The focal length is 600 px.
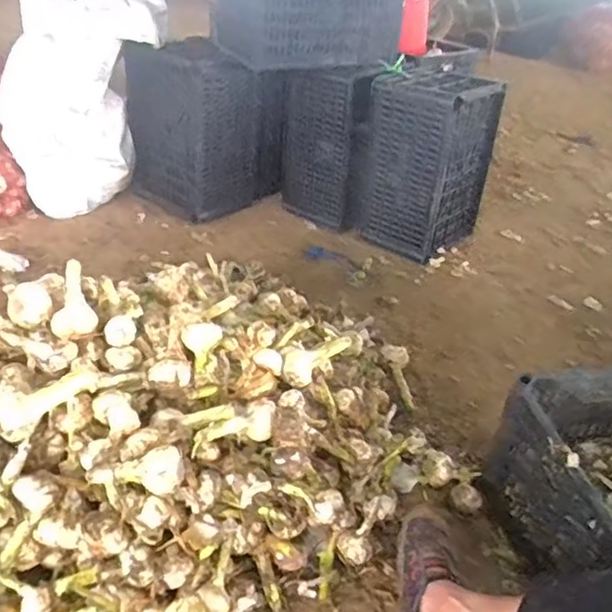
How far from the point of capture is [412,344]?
1.357 meters

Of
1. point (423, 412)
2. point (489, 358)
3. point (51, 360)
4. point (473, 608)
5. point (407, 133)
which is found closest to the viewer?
point (473, 608)

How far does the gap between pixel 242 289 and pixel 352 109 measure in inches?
24.21

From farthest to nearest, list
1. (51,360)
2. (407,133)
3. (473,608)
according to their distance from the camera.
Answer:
(407,133), (51,360), (473,608)

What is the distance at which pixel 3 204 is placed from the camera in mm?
1658

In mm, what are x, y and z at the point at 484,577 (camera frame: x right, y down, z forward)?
(260, 395, 874)

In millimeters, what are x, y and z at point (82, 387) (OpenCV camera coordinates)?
(-283, 103, 761)

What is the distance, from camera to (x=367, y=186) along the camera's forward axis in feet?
5.457

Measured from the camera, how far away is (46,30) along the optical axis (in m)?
1.476

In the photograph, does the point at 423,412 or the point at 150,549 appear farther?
the point at 423,412

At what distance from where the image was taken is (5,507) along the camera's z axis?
2.281 feet

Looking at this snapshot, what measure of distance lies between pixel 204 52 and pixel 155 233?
484mm

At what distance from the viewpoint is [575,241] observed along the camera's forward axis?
6.497 feet

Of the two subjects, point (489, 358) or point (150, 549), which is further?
point (489, 358)

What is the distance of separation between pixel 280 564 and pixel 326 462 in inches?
5.87

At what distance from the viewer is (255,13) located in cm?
140.0

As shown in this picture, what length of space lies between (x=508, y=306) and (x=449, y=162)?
400 mm

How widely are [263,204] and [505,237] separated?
2.439 ft

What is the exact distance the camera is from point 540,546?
866 millimetres

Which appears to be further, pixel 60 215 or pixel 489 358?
pixel 60 215

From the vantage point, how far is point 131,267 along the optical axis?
153.5cm

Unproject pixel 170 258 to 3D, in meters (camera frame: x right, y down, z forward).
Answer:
(-0.351, -0.124, 1.554)

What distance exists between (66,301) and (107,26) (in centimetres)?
90.5
